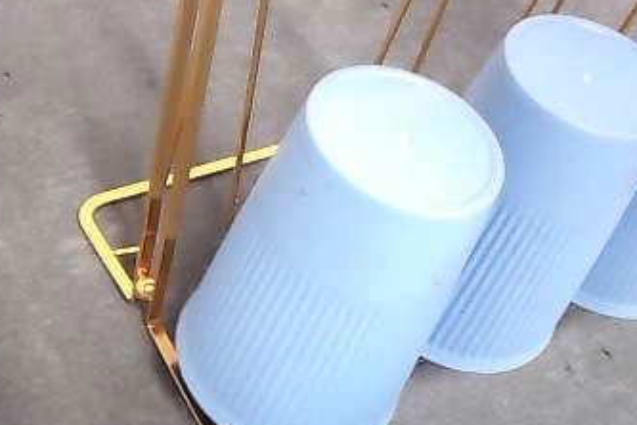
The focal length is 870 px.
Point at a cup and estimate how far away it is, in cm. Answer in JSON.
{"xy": [308, 320], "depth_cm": 25.1}
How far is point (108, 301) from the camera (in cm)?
36.5
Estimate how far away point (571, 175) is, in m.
0.26
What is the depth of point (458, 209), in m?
0.22
